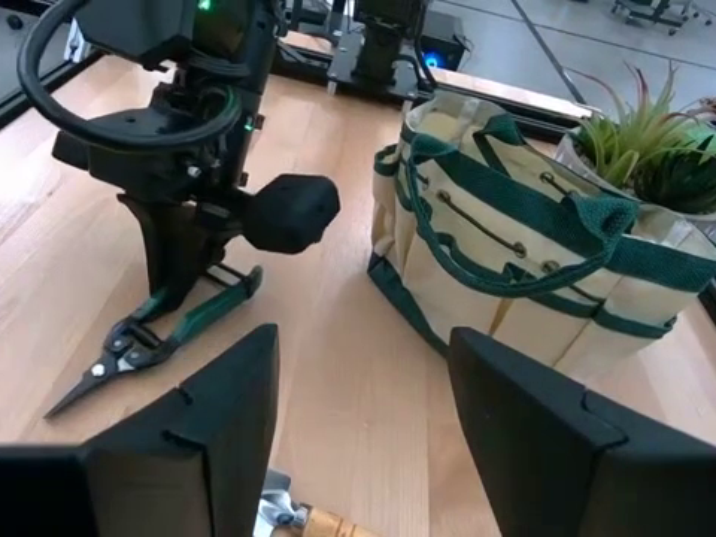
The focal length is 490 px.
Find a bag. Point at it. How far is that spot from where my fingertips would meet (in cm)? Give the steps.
Where the fingertips would meet: pixel (371, 351), depth ≈ 10.9 cm
Bag: pixel (521, 255), depth ≈ 27.2 cm
Forward = object depth - fingertip depth = 27.2 - 10.9 = 16.3 cm
Right of the fingertips ≈ 10.0 cm
Down from the fingertips ≈ -2.6 cm
Distance = √(forward² + right² + down²) = √(16.3² + 10.0² + (-2.6)²) = 19.3 cm
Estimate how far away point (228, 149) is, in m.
0.286
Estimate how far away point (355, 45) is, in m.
0.715
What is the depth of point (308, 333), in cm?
35.4
